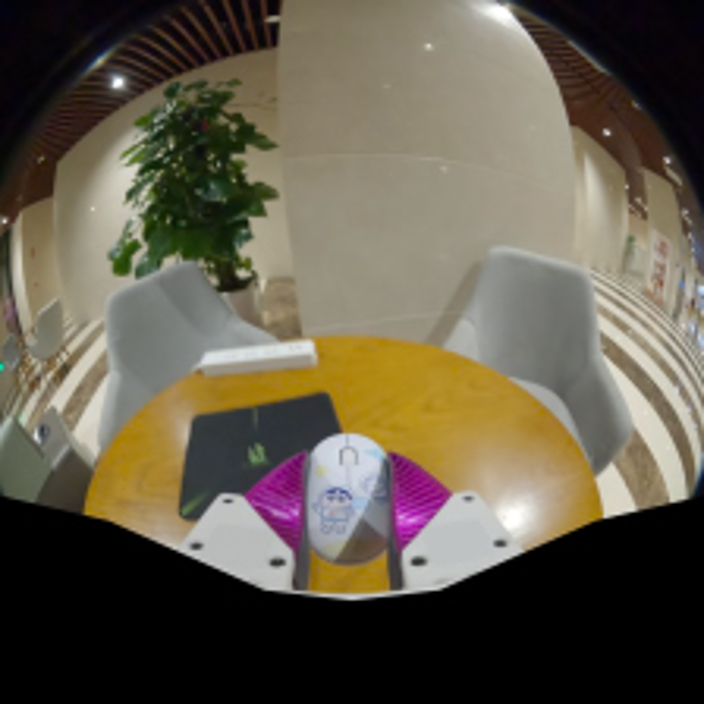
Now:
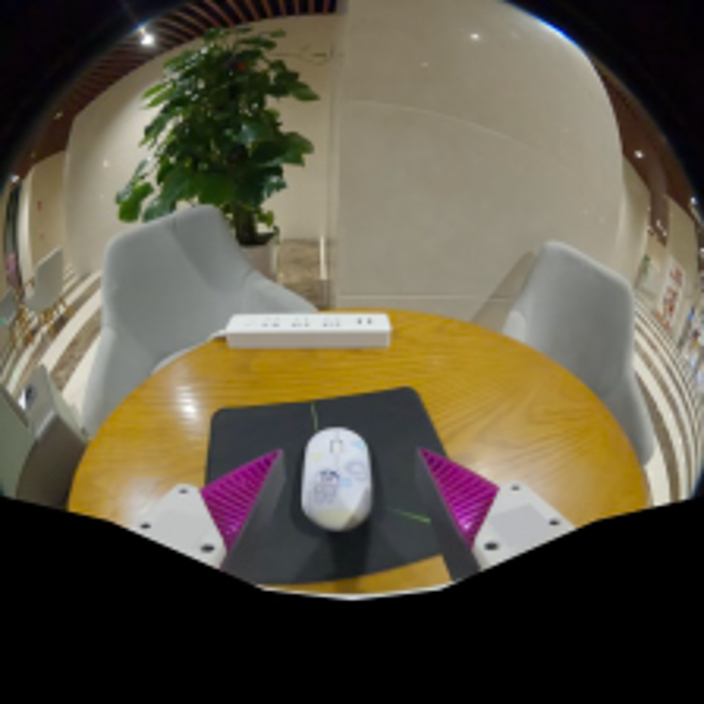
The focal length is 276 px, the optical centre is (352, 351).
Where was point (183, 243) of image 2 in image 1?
[171, 296]
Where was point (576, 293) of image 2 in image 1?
[525, 292]
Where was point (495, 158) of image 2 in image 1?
[426, 182]
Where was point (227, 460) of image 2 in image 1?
[200, 446]
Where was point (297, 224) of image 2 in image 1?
[277, 264]
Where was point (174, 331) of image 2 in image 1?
[170, 372]
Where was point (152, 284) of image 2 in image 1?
[148, 333]
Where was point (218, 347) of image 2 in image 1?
[197, 377]
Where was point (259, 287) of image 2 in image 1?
[236, 328]
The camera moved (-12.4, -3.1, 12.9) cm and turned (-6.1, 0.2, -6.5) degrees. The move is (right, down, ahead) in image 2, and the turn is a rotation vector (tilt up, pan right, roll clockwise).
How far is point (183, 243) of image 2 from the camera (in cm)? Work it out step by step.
Same point in image 1: (171, 296)
Lens distortion: too large to triangulate
Estimated depth ≈ 76.9 cm
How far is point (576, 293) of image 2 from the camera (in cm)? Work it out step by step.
Same point in image 1: (525, 292)
Lens distortion: too large to triangulate
Estimated depth ≈ 70.3 cm
